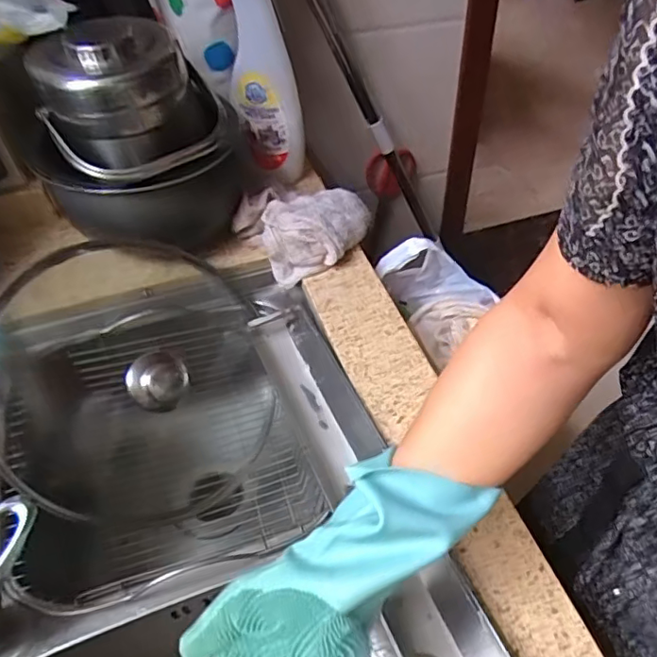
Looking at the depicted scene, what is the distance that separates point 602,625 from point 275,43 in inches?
29.62

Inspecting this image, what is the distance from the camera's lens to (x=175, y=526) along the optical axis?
2.095ft

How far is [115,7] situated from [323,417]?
619 millimetres

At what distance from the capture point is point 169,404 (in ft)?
2.001

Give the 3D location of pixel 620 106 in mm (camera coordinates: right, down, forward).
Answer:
(120, -89, 223)

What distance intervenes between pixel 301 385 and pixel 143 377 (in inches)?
6.44

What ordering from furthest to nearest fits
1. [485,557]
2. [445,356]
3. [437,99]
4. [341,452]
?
[437,99]
[445,356]
[341,452]
[485,557]

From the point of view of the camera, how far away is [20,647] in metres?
0.464

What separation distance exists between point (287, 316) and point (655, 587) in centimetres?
47.3

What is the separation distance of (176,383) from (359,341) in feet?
0.655

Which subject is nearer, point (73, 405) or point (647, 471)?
point (647, 471)

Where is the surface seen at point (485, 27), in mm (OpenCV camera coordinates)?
(334, -607, 1188)

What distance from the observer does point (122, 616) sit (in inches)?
18.66

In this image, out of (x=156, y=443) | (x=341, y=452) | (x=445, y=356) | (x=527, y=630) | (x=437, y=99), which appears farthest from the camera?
(x=437, y=99)

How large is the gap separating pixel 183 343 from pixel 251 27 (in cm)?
38.3

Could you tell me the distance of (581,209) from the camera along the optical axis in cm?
25.8

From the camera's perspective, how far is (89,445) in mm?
718

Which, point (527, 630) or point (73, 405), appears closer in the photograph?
point (527, 630)

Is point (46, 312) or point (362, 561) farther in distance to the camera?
point (46, 312)

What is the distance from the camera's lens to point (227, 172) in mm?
674

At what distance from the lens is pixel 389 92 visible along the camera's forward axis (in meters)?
1.142

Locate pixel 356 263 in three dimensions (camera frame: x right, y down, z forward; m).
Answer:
(0.041, -0.076, 0.717)

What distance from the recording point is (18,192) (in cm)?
78.5
